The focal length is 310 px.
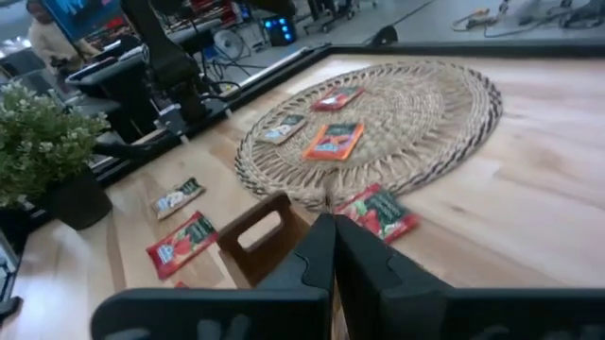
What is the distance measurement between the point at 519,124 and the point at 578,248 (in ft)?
0.538

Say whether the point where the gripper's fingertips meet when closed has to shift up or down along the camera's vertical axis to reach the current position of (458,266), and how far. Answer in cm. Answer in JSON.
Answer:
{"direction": "down", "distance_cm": 5.2}

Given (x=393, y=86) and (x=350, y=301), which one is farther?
(x=393, y=86)

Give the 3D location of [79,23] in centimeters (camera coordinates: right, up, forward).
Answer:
(-72.5, 47.9, 98.8)

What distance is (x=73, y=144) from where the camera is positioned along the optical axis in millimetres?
395

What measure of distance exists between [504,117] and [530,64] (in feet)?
0.446

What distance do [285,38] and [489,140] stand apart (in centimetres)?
461.8

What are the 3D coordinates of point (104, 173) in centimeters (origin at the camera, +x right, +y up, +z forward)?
(-36.7, -0.5, 56.4)

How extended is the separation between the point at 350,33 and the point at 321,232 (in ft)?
14.231

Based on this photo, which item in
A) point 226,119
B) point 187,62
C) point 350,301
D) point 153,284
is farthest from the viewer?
point 226,119

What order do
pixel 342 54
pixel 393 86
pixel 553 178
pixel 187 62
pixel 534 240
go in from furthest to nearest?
1. pixel 342 54
2. pixel 187 62
3. pixel 393 86
4. pixel 553 178
5. pixel 534 240

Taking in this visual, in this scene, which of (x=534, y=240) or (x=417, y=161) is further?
(x=417, y=161)

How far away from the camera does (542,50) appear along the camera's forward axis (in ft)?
1.357

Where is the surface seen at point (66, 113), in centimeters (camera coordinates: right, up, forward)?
(-31.9, 7.7, 41.1)

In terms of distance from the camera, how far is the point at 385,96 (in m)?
0.467

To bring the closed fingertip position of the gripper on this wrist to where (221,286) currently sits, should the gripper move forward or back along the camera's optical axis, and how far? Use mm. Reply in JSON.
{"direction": "forward", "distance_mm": 174}

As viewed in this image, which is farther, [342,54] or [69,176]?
[342,54]

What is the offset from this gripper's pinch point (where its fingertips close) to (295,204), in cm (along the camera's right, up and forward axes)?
(-1.7, -1.1, 16.1)

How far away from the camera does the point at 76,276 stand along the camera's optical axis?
0.374 metres

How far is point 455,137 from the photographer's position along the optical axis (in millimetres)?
338

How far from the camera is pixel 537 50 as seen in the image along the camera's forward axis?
1.370 ft

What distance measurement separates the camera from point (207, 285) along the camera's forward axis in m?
0.290

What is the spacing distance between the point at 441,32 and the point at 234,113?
3.136 metres

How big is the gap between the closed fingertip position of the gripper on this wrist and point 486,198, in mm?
216

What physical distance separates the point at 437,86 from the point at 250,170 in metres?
0.294

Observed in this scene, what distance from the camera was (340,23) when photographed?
463.4 cm

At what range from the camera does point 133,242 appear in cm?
39.2
